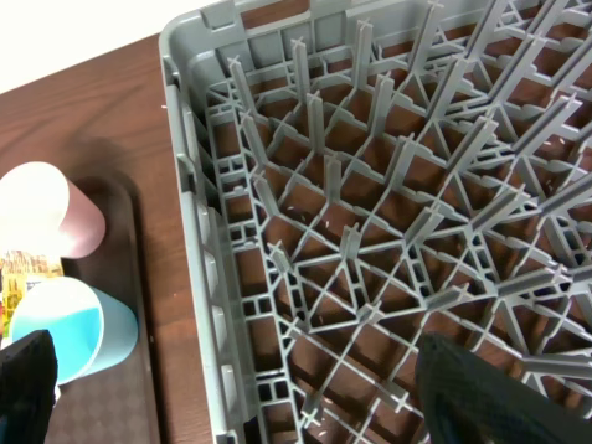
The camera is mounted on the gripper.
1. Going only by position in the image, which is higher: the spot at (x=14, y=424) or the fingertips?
the fingertips
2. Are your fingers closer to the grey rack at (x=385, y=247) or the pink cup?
grey rack
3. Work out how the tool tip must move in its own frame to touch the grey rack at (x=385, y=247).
right 11.6 cm / down 8.7 cm / forward 21.8 cm
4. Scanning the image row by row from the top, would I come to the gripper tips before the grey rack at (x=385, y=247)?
no
